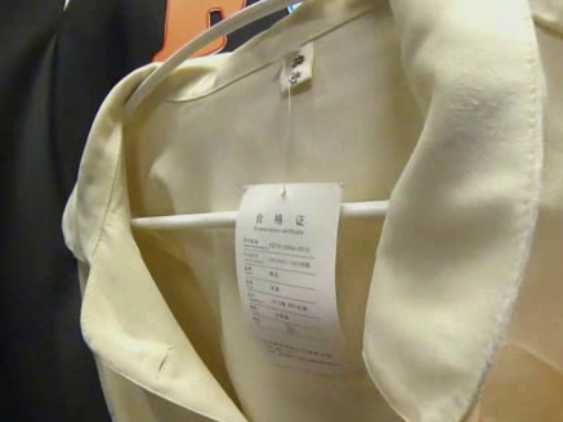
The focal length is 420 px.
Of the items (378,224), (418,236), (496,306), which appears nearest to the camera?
(496,306)

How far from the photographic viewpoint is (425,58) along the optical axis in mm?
96

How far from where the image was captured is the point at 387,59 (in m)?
0.144

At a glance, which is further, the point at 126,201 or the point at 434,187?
the point at 126,201

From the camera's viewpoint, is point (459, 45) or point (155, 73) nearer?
point (459, 45)

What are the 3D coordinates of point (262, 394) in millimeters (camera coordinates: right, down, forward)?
(-19, 118, 221)

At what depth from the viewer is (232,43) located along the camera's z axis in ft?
2.653

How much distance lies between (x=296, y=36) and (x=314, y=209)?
0.090 meters

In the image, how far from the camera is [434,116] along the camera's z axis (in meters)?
0.090

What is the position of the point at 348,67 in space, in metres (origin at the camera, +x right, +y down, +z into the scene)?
(0.023, -0.066, 0.156)

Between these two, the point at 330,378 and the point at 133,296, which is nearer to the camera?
the point at 330,378

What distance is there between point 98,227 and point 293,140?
0.127m

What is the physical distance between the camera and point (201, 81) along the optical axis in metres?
0.218

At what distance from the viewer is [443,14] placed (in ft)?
0.307

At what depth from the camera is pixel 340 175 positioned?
0.159 metres

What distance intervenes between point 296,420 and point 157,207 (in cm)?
16.0

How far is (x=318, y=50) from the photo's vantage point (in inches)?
6.56

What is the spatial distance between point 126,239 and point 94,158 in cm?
5.5

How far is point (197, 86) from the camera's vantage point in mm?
219

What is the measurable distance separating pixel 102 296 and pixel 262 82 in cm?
14.9

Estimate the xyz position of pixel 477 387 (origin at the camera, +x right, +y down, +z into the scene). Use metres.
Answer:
(0.042, 0.047, 0.078)

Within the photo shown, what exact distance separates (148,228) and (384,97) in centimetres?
15.9

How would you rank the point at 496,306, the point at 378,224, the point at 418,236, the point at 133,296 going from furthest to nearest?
the point at 133,296
the point at 378,224
the point at 418,236
the point at 496,306
